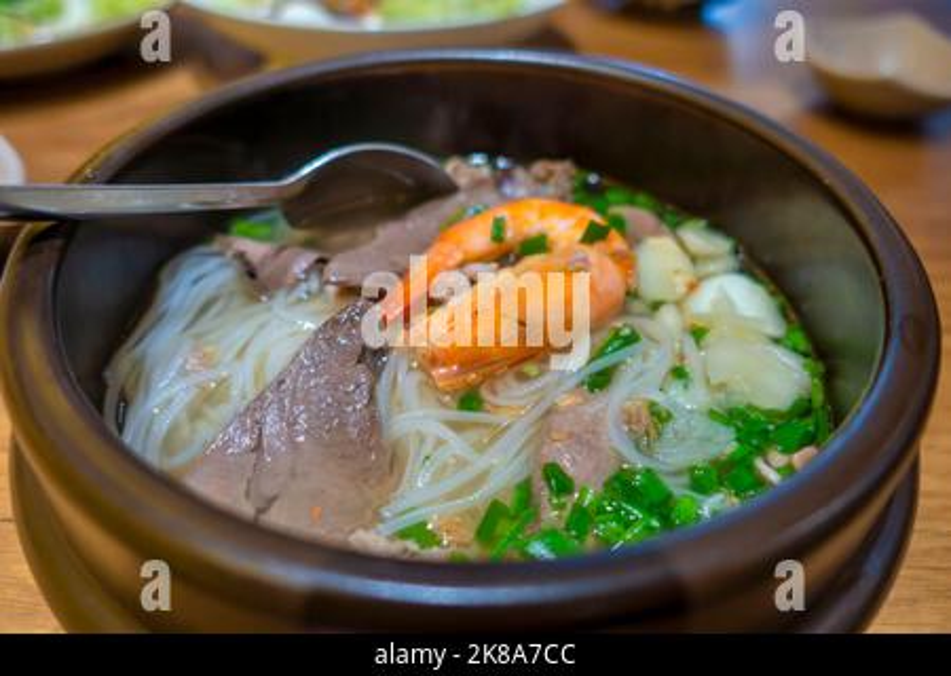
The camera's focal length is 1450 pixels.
Any idea how far the cooked shrimp at (550, 254) is from the green vegetable at (607, 349)? About 2.3 cm, straight-line.
How distant is the spot at (899, 189) from the spot at (421, 345)? Approximately 14.9 cm.
The green vegetable at (607, 349) closer than the spot at (899, 189)? yes
how far away is the spot at (415, 298) from the camera in this shot 27.4 cm or so.
